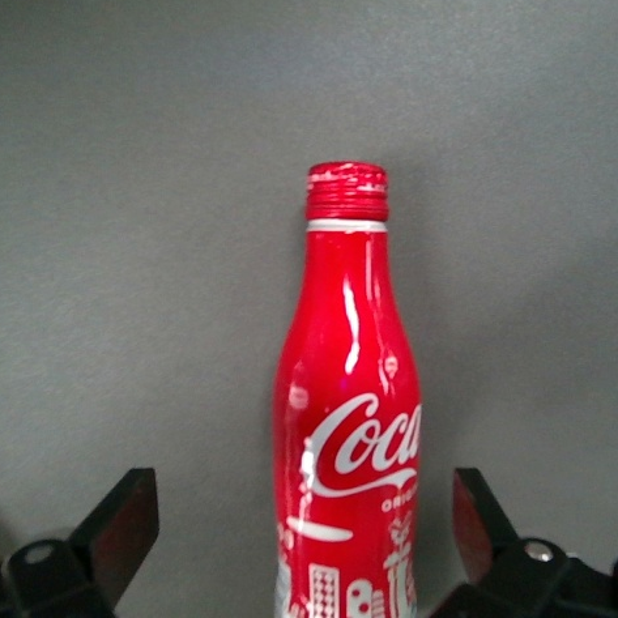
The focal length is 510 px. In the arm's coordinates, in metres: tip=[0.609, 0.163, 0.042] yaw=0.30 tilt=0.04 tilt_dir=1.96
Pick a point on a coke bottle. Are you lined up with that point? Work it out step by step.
Coke bottle: at (349, 422)
Spot straight below the gripper: (299, 477)
Error right in the picture ≈ 0.015 m
Error up in the picture ≈ 0.018 m
Picture right, in the arm's axes = (cos(yaw), sin(yaw)) = (cos(0.30), sin(0.30)) = (0.955, 0.296)
Picture up, in the arm's axes = (-sin(yaw), cos(yaw)) = (-0.296, 0.955)
Move = error right × picture right + error up × picture up = 0.015 × (0.955, 0.296) + 0.018 × (-0.296, 0.955) = (0.009, 0.022) m
New position = tip + move = (0.609, 0.163) + (0.009, 0.022) = (0.618, 0.185) m
Length of the move = √(0.009² + 0.022²) = 0.024 m
Lined up (within 0.02 m)? 0.024 ≥ 0.02, so no
